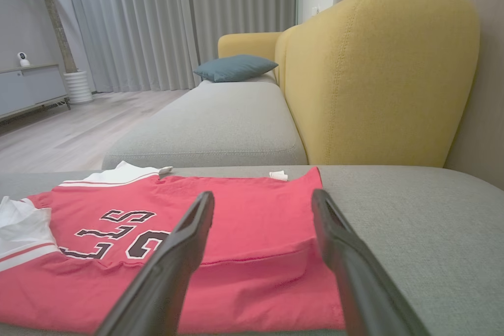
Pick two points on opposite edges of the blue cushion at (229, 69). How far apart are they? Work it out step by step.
Actual size ≈ 53.2 cm
Edges: (199, 75), (273, 61)
Size in pixels = sqrt((273 - 199)^2 + (75 - 61)^2) = 75 px
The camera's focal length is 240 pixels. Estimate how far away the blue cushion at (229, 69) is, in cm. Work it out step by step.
Depth = focal length * actual size / size in pixels = 240 * 53.2 / 75 = 170.2 cm
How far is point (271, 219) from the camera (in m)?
0.290
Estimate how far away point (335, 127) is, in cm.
53.7
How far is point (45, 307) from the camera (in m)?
0.191
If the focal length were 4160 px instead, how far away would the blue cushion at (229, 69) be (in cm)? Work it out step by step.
Depth = focal length * actual size / size in pixels = 4160 * 53.2 / 75 = 2950.8 cm
